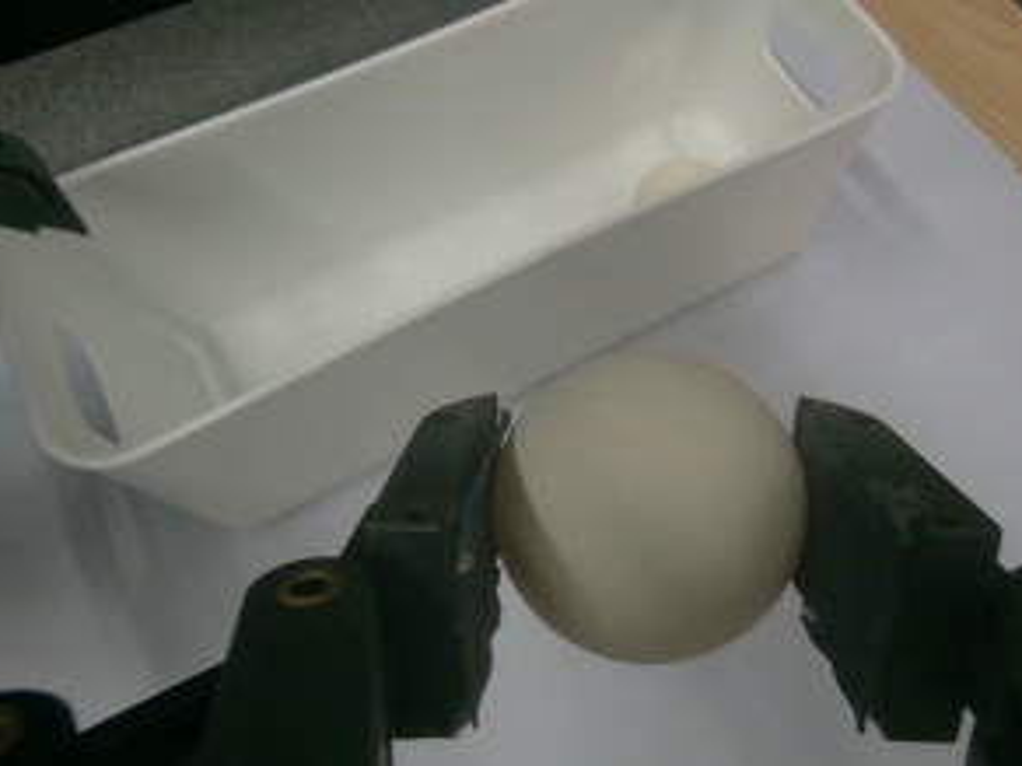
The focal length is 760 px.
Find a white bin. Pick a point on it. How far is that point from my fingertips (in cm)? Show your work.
Where the fingertips would meet: at (629, 463), depth ≈ 11.2 cm
White bin: at (376, 246), depth ≈ 31.5 cm
Forward = object depth - fingertip depth = 31.5 - 11.2 = 20.3 cm
Right of the fingertips ≈ -8.9 cm
Down from the fingertips ≈ -7.8 cm
Straight-line distance = √(forward² + right² + down²) = √(20.3² + (-8.9)² + (-7.8)²) = 23.5 cm
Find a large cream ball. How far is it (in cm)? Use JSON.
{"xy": [649, 501], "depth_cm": 7.2}
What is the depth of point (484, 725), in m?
0.256
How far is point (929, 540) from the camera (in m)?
0.067
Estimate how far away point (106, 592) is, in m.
0.274
